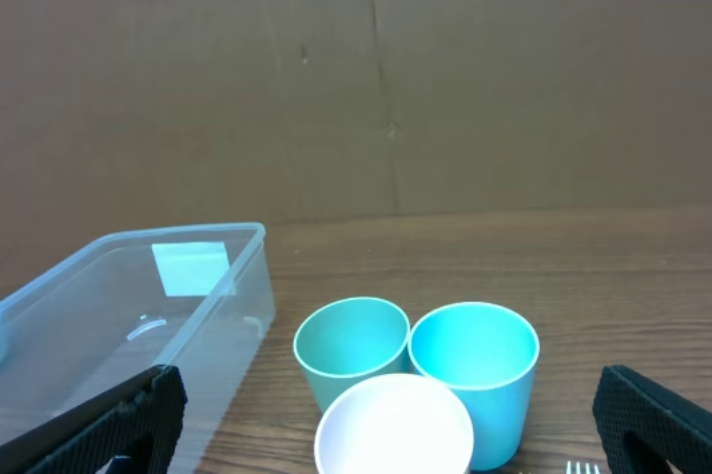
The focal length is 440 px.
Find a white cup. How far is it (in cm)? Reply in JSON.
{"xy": [394, 429], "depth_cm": 22.2}
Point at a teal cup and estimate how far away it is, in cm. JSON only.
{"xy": [474, 347], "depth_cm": 29.6}
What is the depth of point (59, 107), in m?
0.644
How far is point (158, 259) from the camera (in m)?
0.448
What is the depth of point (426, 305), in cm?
43.8
